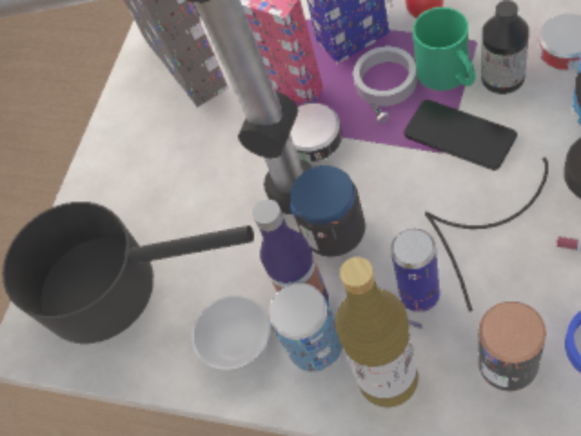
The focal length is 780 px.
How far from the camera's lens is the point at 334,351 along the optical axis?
0.954 m

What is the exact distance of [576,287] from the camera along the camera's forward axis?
961 millimetres

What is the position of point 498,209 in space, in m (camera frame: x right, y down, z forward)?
(0.283, -0.011, 1.041)

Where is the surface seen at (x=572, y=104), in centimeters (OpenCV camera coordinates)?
(39.7, -16.0, 107.6)

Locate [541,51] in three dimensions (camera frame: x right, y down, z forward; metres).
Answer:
(0.371, -0.245, 1.136)

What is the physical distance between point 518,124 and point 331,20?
1.019 ft

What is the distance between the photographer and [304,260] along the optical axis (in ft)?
2.957

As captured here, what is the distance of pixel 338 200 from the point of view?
3.219 ft

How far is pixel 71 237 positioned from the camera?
113.0 cm

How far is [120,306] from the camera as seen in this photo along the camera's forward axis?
3.365 ft

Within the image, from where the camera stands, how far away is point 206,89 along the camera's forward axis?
1.223 metres

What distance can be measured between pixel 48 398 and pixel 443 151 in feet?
3.907

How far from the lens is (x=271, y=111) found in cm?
94.1

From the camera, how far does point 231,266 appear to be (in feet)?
3.553
